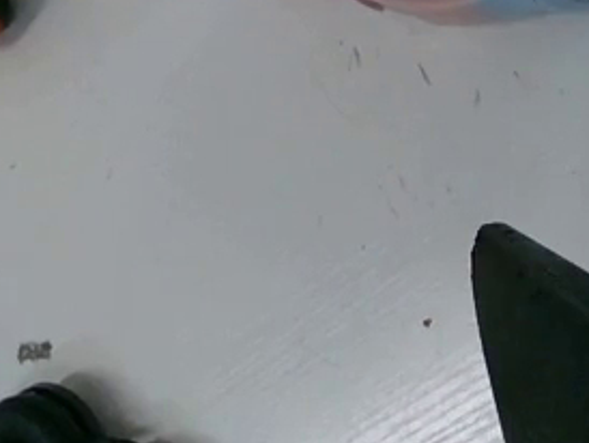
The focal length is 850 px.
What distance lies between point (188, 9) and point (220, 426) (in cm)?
22.5

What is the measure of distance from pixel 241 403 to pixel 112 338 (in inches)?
3.60

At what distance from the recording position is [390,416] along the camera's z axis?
15.42 inches

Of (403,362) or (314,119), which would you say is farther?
(314,119)

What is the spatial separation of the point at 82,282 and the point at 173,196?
8.0cm

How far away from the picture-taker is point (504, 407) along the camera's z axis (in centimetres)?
13.4

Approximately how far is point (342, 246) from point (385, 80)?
0.082 meters

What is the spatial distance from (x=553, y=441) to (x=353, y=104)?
310 millimetres

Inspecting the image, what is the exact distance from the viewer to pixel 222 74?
0.452 meters

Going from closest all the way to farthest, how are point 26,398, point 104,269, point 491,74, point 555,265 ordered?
point 555,265 → point 491,74 → point 26,398 → point 104,269

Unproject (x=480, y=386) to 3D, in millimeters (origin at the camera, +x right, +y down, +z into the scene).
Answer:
(79, 69, 372)

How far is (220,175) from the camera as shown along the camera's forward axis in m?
0.448

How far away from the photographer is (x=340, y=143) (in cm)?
41.3

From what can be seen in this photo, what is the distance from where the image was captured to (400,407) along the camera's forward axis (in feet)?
1.278

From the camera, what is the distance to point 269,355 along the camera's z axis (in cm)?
42.6

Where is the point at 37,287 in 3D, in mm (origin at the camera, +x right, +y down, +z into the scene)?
(-155, 39, 510)

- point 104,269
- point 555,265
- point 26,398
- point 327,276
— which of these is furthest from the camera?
point 104,269

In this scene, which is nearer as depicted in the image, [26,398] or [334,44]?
[334,44]

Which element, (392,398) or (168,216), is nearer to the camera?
(392,398)

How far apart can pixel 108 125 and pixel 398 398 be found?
0.754 ft

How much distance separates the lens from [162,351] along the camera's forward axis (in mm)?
459

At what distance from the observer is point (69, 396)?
0.457m

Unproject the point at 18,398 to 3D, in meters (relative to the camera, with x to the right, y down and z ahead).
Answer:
(-0.146, 0.093, 0.449)
